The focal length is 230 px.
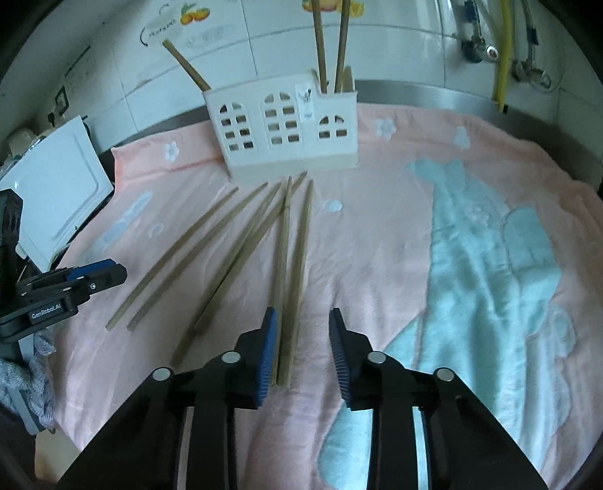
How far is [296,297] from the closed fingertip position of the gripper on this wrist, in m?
0.042

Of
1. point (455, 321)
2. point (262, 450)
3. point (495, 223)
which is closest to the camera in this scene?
point (262, 450)

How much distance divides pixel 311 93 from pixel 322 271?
206 millimetres

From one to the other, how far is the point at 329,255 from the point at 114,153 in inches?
21.11

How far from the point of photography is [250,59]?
28.8cm

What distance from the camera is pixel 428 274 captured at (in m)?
0.166

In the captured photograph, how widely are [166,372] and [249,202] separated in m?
0.234

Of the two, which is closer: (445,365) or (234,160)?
(445,365)

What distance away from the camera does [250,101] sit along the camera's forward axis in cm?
23.1

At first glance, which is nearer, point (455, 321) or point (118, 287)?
point (455, 321)

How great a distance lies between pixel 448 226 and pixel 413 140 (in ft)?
0.691

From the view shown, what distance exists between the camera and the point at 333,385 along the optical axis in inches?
4.82

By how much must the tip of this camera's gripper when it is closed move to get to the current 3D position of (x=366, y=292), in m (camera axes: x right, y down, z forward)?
(0.047, -0.010, 0.035)

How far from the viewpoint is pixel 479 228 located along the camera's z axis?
189 mm

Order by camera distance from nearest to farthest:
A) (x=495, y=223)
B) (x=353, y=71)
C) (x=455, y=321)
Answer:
(x=455, y=321), (x=495, y=223), (x=353, y=71)

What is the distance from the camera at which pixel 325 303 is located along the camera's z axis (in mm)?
164

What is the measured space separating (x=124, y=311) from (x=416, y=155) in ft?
1.455

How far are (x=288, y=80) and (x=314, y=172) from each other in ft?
0.427

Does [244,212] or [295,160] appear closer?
[244,212]

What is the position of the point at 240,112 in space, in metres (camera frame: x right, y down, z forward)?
(-0.076, -0.179, 0.243)

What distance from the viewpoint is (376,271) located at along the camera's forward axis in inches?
6.94

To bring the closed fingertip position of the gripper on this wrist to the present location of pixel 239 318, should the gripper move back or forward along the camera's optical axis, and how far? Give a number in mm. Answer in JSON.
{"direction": "forward", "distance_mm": 35}

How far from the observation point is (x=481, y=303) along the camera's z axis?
0.131 meters

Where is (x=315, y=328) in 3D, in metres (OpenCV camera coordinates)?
(0.010, 0.049, 0.151)

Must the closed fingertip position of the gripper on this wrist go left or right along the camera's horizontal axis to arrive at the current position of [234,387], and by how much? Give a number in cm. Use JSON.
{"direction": "left", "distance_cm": 2.3}

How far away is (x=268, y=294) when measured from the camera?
0.579ft

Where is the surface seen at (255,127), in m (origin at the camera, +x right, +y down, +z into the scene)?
(-0.058, -0.163, 0.257)
